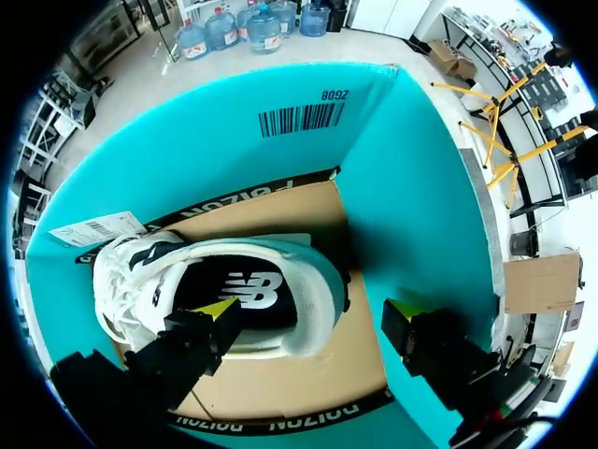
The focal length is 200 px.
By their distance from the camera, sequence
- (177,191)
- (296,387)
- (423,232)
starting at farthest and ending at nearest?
(296,387) → (177,191) → (423,232)

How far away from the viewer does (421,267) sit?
94 mm

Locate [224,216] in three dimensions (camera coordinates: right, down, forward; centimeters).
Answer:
(-9.2, -1.4, 18.9)

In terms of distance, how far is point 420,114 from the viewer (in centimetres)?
6.3

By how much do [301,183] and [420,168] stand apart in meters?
0.131

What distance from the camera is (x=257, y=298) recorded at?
14.1 centimetres

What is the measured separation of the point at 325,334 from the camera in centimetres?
7.8

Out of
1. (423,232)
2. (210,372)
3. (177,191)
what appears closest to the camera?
(210,372)

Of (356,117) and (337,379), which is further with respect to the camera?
(337,379)

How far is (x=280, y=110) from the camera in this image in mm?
77

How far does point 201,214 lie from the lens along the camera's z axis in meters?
0.184

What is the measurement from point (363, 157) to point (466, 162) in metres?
0.273

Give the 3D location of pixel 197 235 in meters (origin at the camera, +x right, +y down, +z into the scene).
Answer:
(-0.123, 0.005, 0.184)

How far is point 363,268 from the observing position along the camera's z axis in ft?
0.603

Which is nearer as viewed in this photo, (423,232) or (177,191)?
(423,232)

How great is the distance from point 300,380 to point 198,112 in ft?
0.818

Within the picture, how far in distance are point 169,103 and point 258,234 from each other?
153 millimetres

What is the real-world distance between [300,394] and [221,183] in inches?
9.38

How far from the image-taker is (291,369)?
0.580 ft

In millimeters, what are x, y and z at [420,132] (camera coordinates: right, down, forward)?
(47, -42, 68)

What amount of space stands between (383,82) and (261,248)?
0.105 m

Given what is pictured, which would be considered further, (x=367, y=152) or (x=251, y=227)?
(x=251, y=227)

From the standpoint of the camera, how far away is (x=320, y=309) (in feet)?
0.247
